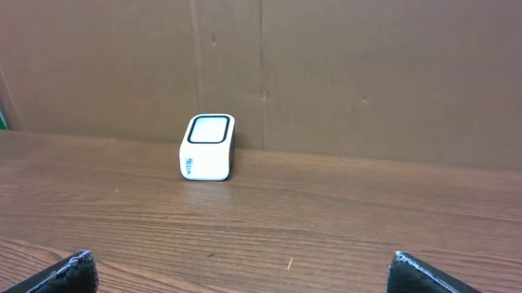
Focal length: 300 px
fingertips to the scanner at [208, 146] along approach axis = 41.6 cm
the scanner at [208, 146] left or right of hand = left
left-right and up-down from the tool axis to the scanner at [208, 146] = left by 5.9 cm; down by 13.2 cm
